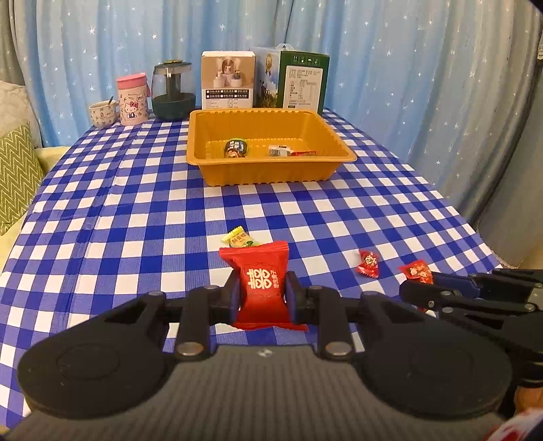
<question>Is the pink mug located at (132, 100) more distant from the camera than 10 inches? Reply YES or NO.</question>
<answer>YES.</answer>
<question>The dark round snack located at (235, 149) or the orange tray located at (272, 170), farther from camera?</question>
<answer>My answer is the dark round snack.</answer>
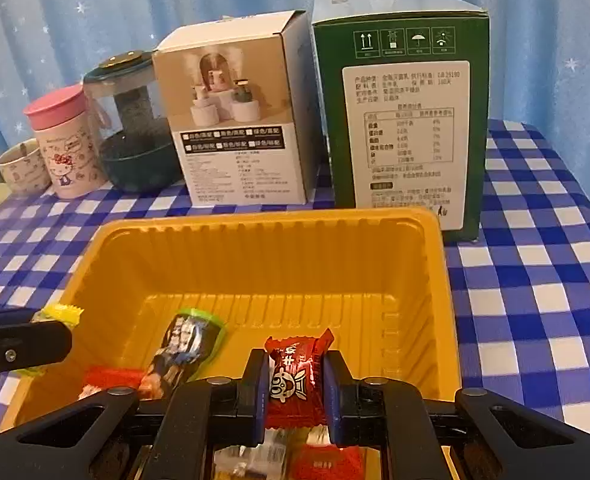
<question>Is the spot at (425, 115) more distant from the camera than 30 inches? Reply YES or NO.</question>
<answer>NO.</answer>
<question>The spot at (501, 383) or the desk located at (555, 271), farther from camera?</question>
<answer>My answer is the desk located at (555, 271).</answer>
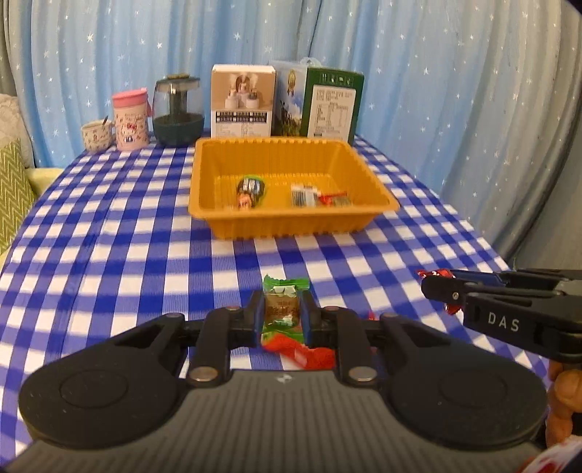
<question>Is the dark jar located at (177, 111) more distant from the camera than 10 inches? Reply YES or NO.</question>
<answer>YES.</answer>
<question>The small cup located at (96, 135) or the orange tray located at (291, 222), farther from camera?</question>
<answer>My answer is the small cup.</answer>
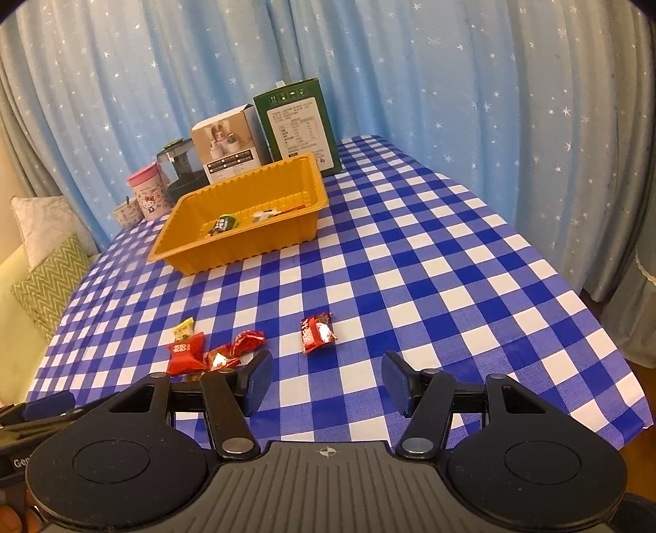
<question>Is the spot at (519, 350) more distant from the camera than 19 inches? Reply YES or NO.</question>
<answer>NO.</answer>
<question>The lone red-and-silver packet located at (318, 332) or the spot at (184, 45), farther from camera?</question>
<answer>My answer is the spot at (184, 45).</answer>
